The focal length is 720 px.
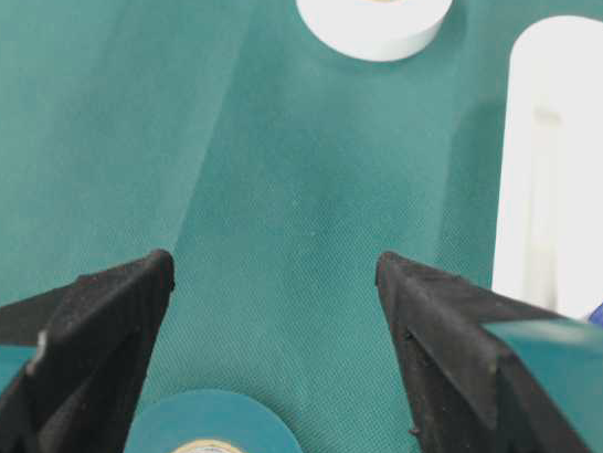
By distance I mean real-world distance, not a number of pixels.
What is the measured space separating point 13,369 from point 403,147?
0.271 meters

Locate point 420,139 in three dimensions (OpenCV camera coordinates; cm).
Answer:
(5.5, -4.0, 33.5)

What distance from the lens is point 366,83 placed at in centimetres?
34.6

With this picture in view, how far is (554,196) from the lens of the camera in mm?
328

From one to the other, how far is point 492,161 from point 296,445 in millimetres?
163

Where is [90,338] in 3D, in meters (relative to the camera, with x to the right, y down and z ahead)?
(-0.030, 0.016, 0.100)

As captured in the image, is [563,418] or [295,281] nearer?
[563,418]

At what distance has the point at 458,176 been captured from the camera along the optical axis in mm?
329

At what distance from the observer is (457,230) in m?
0.316

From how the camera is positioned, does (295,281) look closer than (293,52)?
Yes

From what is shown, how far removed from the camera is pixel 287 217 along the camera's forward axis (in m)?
0.309

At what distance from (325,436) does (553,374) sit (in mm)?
201

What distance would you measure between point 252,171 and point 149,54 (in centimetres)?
7.8

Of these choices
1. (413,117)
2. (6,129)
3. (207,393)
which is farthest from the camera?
(413,117)

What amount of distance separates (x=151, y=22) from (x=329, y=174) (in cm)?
11.5

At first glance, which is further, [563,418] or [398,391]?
[398,391]

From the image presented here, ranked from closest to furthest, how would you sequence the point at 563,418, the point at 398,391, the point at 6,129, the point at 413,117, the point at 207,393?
1. the point at 563,418
2. the point at 207,393
3. the point at 398,391
4. the point at 6,129
5. the point at 413,117

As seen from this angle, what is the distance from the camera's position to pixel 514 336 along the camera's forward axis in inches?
3.50

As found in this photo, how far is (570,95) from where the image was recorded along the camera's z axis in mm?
343

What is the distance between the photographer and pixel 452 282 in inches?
4.93

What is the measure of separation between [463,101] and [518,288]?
0.121 m

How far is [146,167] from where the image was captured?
0.311 meters

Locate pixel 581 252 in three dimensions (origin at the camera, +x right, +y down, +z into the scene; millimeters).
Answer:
(123, 11, 317)
